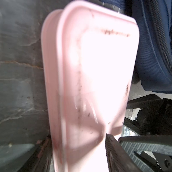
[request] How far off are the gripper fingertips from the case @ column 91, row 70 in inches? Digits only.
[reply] 2.6
